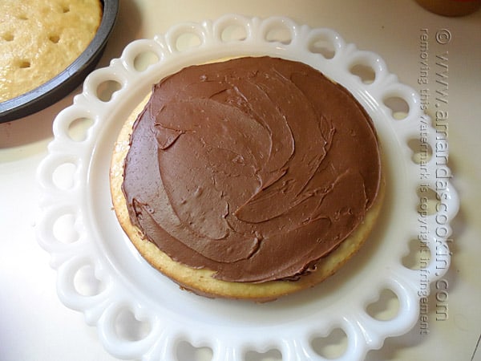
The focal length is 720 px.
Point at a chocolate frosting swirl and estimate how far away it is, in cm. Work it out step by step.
Pixel: (250, 168)
Edges: (125, 177), (377, 160)
Size in the image = sqrt((377 - 125)^2 + (177 - 160)^2) = 253 px
Real size ≈ 21.0 cm
Distance from the camera = focal length * real size / size in the image = 720 * 21.0 / 253 = 59.8 cm
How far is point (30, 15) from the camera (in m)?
0.747
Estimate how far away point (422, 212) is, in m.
0.629
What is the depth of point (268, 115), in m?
0.615
